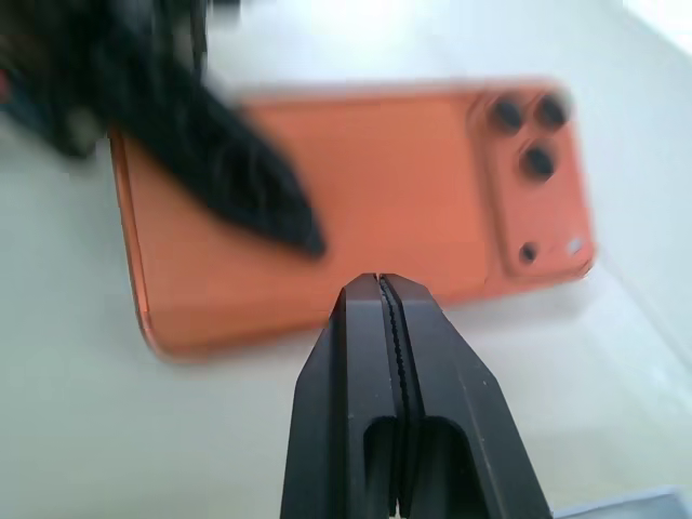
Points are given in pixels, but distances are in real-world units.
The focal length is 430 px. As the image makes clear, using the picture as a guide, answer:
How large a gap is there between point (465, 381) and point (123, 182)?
0.342 ft

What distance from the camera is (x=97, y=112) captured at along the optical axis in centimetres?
11.1

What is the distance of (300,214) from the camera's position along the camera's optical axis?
123mm

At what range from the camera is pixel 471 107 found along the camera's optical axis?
0.158 m

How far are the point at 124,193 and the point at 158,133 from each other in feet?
0.068

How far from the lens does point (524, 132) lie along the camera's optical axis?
0.522ft

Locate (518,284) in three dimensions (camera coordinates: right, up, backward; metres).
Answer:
(0.066, -0.010, -0.159)

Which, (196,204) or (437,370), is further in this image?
(196,204)

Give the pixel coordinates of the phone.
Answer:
(410,195)

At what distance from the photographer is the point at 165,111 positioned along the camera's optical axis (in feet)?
0.357

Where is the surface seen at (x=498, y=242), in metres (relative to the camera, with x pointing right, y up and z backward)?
(0.058, 0.006, -0.157)

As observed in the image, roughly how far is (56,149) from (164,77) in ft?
0.122

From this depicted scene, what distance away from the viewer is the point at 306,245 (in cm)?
12.5

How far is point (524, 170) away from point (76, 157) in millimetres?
148

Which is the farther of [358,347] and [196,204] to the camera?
[196,204]

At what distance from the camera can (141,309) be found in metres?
0.116

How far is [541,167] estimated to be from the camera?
16.0 centimetres
